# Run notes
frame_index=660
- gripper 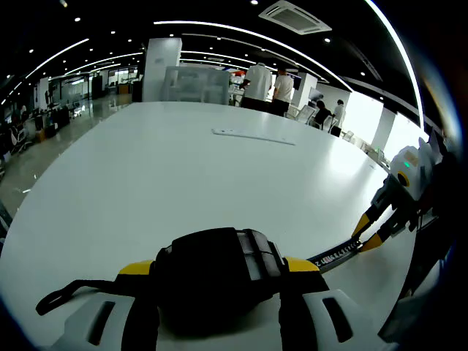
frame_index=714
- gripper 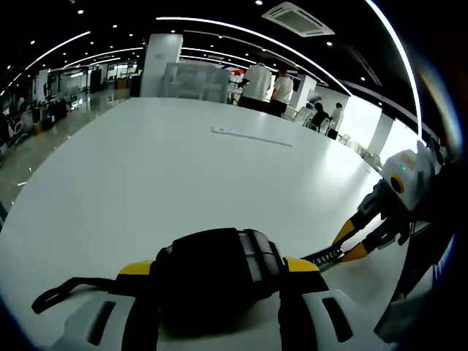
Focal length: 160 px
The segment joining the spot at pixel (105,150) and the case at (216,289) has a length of 13.1 inches.
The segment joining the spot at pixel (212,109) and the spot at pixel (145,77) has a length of 175.7 inches.
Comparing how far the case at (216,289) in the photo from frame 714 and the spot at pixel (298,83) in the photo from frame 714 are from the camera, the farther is the spot at pixel (298,83) in the photo from frame 714.
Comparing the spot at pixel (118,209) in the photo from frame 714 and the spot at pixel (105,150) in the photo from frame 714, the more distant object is the spot at pixel (105,150) in the photo from frame 714.
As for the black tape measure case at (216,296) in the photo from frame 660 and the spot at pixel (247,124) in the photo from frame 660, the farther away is the spot at pixel (247,124) in the photo from frame 660.
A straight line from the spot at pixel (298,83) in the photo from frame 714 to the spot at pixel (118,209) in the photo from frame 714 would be 263.0 inches long.
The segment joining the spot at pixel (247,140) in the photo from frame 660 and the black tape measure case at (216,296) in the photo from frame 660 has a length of 16.7 inches.
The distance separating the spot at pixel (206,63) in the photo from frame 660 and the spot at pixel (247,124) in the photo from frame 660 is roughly 273.6 inches.
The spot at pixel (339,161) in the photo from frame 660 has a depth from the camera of 20.6 inches.
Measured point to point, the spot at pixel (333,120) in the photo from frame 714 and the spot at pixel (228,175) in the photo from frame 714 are 176.4 inches apart.
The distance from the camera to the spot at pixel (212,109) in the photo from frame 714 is 27.3 inches.
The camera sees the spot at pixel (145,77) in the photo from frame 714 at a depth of 129.8 inches.
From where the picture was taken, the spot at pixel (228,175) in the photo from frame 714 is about 10.7 inches away.
